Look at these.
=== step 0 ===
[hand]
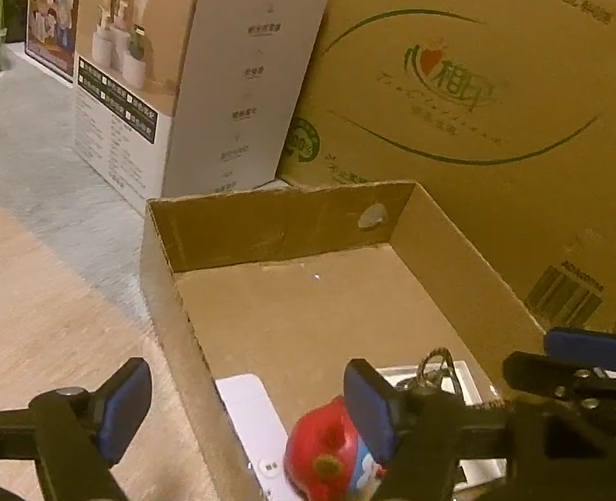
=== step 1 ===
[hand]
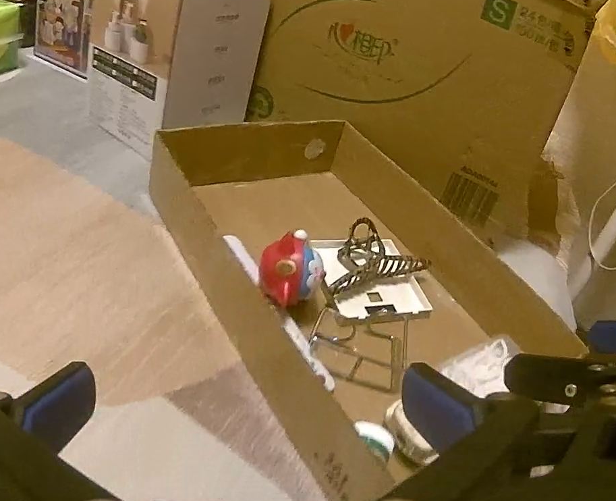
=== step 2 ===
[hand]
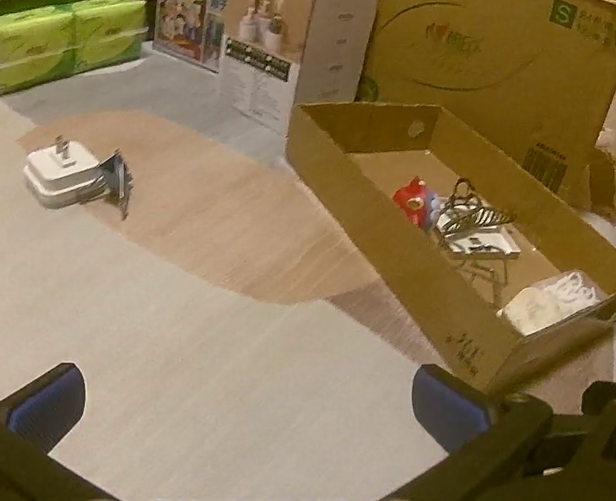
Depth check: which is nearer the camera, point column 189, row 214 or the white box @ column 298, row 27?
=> Point column 189, row 214.
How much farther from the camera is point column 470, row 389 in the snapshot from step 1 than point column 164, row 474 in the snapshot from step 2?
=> 3 inches.
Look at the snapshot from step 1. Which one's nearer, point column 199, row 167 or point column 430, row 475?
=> Point column 430, row 475.
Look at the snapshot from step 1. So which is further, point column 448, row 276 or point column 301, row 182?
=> Point column 301, row 182.
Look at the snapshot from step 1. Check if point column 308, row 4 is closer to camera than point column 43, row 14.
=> Yes.
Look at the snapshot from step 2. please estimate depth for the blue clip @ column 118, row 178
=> 16 inches.
